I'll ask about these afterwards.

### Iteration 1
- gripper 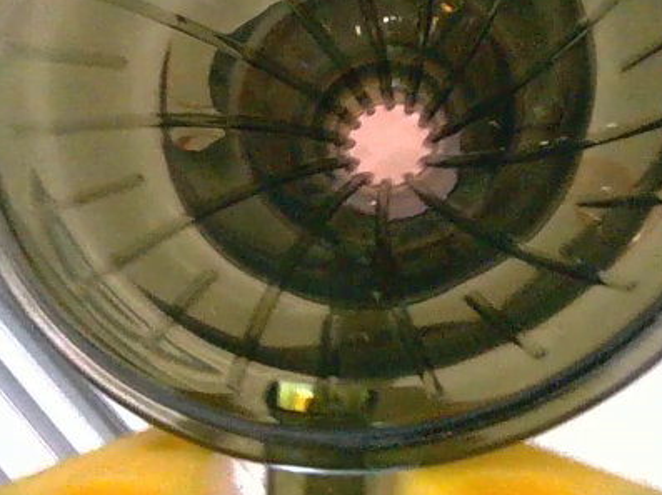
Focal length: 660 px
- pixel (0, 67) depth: 0.088 meters
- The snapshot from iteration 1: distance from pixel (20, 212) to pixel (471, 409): 0.064 meters

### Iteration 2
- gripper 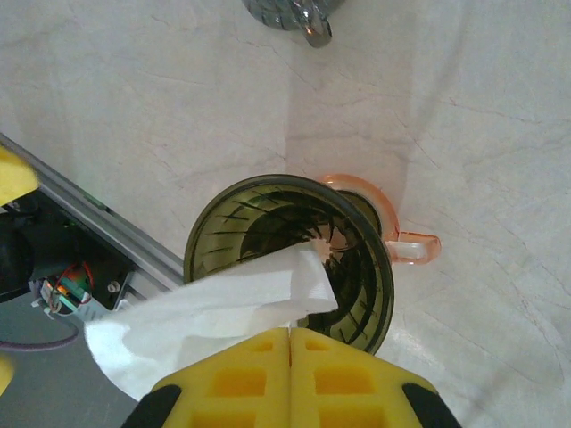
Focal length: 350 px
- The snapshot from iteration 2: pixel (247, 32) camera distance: 0.324 meters
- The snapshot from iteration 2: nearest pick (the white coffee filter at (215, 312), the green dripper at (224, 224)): the white coffee filter
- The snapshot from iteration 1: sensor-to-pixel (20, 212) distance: 0.089 meters
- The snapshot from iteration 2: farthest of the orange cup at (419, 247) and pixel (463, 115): pixel (463, 115)
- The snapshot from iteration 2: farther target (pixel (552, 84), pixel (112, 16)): pixel (112, 16)
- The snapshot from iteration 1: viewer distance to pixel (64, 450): 0.259 meters
